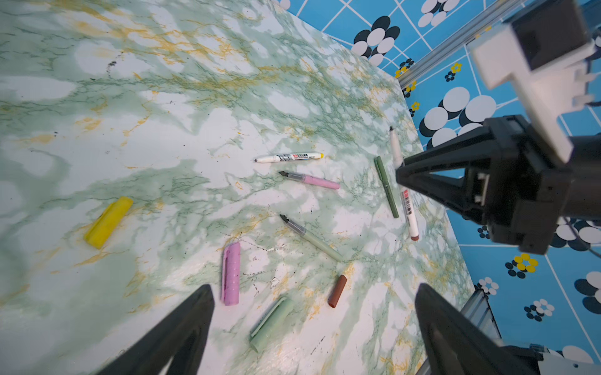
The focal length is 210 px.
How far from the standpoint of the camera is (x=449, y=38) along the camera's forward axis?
721 mm

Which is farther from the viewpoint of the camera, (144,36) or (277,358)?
(144,36)

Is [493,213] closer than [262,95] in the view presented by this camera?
Yes

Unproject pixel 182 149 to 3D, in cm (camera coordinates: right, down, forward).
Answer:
(-14.6, -2.9, 23.9)

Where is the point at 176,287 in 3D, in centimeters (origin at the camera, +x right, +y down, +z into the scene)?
(-12.5, 9.8, 19.6)

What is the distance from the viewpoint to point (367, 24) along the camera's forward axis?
0.598 metres

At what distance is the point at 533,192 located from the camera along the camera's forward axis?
0.135 metres

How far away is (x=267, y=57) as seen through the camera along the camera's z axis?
38.0cm

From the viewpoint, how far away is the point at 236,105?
30.4cm

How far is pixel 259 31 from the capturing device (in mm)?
389

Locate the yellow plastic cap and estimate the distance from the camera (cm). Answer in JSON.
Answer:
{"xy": [108, 223], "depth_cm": 17.5}

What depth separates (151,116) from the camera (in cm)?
23.0

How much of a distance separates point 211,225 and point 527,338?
852mm

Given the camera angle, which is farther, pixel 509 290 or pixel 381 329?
pixel 509 290

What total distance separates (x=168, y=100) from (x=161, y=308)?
20.6 cm

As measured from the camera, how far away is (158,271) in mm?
192

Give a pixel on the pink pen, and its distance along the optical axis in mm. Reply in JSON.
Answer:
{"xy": [312, 179], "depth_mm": 338}

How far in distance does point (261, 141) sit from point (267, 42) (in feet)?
0.664

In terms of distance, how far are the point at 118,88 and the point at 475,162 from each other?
34.1 centimetres
